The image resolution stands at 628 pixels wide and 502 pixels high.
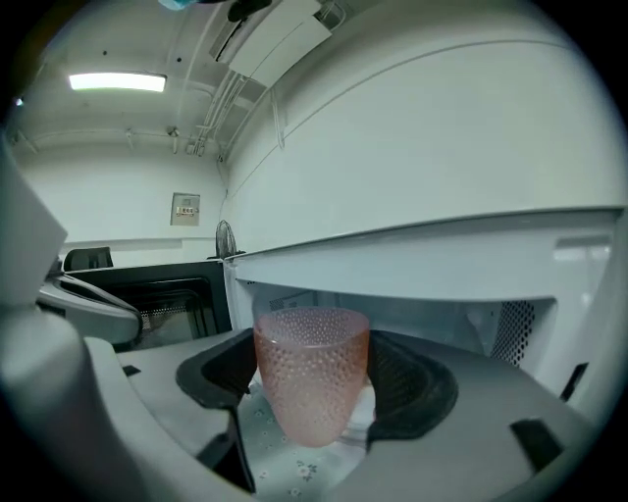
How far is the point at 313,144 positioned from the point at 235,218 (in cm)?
161.3

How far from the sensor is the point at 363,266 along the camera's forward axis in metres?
0.067

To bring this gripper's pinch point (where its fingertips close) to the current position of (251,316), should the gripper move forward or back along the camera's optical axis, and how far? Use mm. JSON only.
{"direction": "forward", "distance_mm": 101}

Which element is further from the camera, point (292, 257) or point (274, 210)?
point (274, 210)

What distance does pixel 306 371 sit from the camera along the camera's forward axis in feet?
0.207

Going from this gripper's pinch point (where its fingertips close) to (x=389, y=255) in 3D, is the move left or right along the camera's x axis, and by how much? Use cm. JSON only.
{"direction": "right", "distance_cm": 3.9}

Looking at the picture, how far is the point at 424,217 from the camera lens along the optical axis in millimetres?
531

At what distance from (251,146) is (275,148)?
0.699m

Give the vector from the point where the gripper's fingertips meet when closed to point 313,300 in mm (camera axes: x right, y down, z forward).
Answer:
(6, 56, 245)

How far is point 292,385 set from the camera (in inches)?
2.52

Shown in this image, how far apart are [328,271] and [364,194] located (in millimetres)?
754

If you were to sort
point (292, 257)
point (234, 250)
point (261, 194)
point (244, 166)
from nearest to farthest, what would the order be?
point (292, 257) → point (234, 250) → point (261, 194) → point (244, 166)

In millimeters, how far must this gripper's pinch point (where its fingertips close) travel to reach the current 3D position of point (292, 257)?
53

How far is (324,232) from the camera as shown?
90.8cm

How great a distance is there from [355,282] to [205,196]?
2890 mm

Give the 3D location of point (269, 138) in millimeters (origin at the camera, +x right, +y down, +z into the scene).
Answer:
(-479, -1264, 1327)

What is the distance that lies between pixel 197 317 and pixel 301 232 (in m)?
0.914

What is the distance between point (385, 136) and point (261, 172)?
1293 millimetres

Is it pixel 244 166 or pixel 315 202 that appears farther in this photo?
pixel 244 166

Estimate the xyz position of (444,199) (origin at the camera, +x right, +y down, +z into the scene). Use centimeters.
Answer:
(53.2, -22.8, 46.5)

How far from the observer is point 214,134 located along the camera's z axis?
1.684 meters

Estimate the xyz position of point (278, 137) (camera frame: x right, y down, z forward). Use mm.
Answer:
(-337, -1119, 1172)

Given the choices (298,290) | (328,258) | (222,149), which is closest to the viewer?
(328,258)

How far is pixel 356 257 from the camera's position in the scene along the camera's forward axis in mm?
69

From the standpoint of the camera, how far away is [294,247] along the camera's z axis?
0.321ft

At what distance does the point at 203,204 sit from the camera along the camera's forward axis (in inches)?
80.96

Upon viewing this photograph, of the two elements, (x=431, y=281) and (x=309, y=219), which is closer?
(x=431, y=281)
